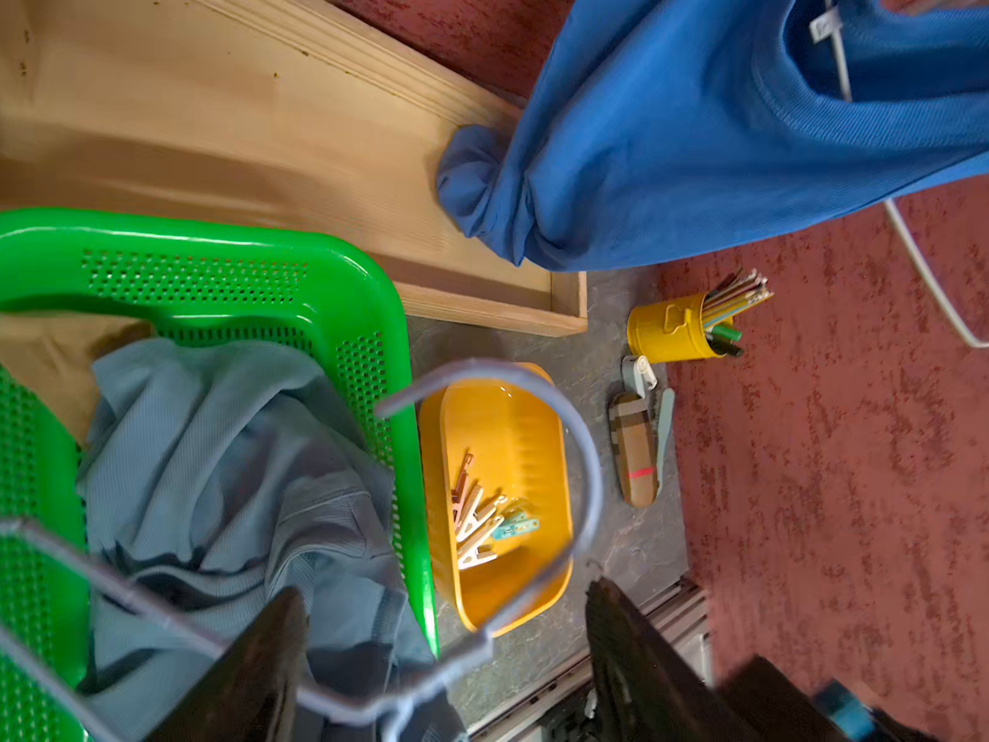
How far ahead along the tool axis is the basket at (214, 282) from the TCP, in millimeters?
About 234 mm along the axis.
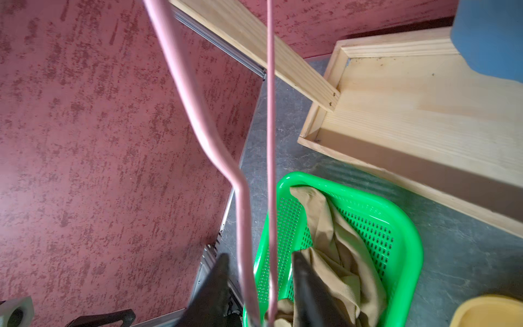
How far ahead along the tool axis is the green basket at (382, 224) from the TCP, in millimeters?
About 191 mm along the axis.
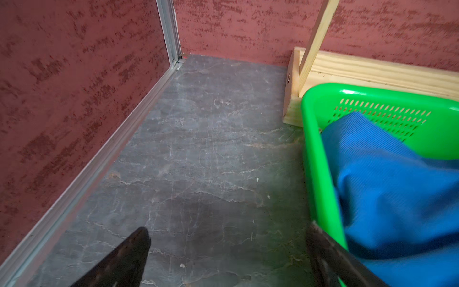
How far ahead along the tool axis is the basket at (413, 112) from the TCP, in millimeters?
About 174 mm along the axis.
